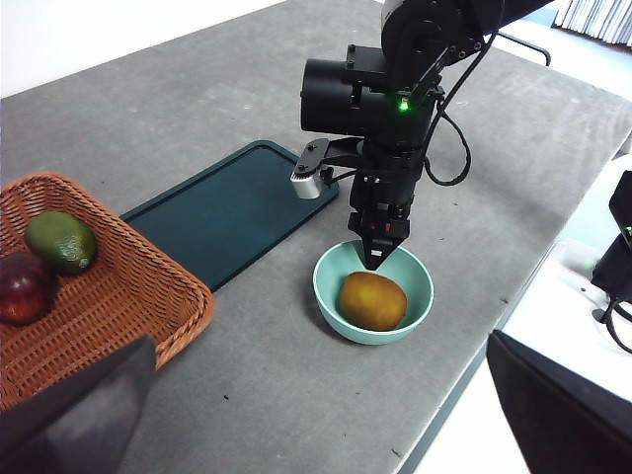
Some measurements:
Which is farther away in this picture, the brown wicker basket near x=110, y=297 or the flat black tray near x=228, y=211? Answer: It would be the flat black tray.
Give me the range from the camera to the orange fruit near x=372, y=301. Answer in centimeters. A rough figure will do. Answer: It's about 44 cm away.
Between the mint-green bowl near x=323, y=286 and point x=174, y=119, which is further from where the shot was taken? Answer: Point x=174, y=119, by depth.
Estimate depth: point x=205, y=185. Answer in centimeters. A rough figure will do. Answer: Roughly 60 cm from the viewpoint.
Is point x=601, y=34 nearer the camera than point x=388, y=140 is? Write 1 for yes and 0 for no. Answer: 0
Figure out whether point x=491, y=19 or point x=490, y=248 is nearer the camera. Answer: point x=491, y=19
